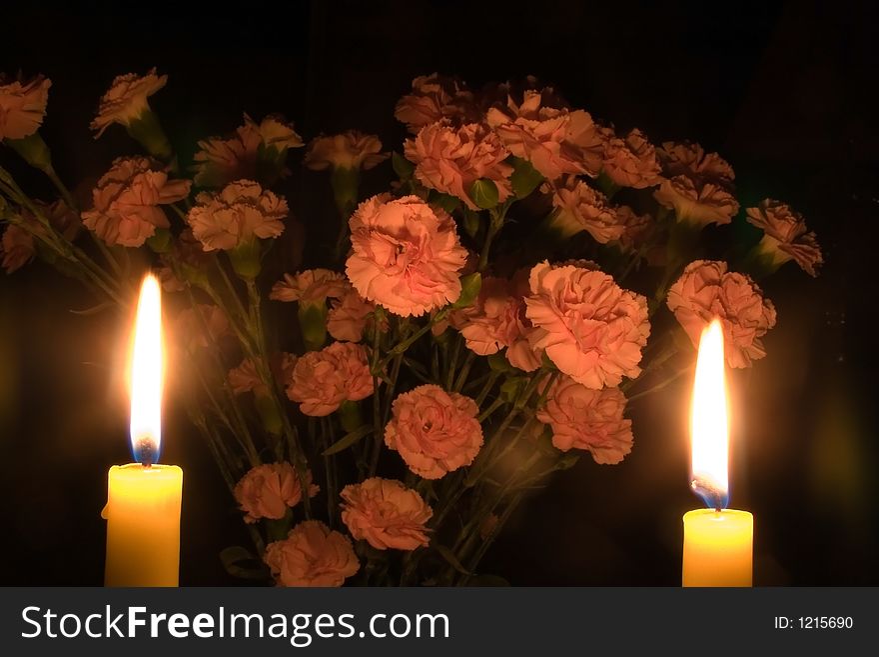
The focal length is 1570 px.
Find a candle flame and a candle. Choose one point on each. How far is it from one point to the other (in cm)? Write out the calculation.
Candle flame: at (147, 374), depth ≈ 48.0 cm
Candle: at (144, 480), depth ≈ 45.8 cm
Gap across the image ≈ 3.0 cm
Depth gap = 48.0 - 45.8 = 2.2 cm
Straight-line distance = sqrt(gap across the image^2 + depth gap^2) = sqrt(3.0^2 + 2.2^2) = 3.7 cm
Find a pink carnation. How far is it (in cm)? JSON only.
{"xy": [587, 323], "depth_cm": 49.7}
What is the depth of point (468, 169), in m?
0.52
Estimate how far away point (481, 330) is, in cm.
53.5
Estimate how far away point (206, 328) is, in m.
0.60
